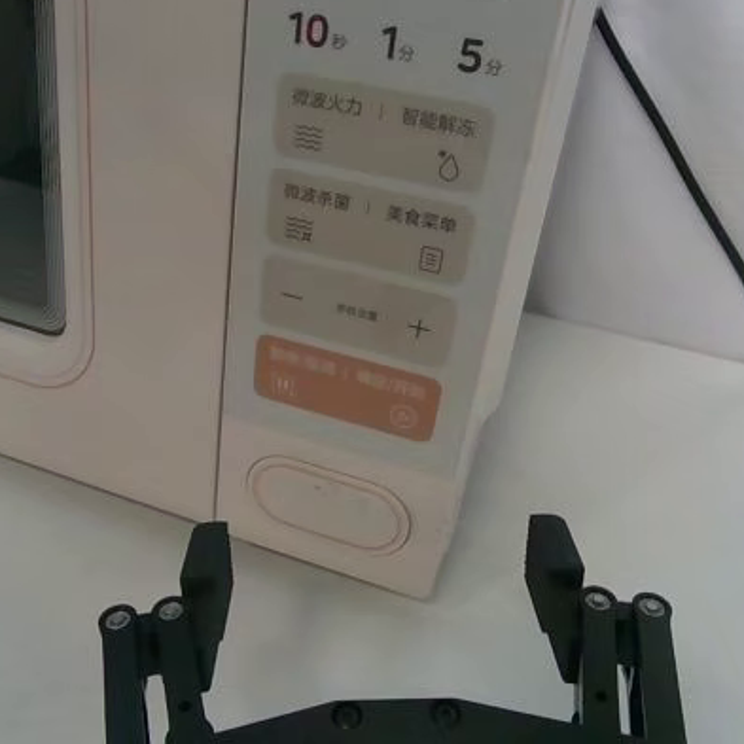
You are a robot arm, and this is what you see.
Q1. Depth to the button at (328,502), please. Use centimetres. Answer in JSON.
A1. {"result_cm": 24.8}

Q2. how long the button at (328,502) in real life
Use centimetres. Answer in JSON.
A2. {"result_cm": 5.6}

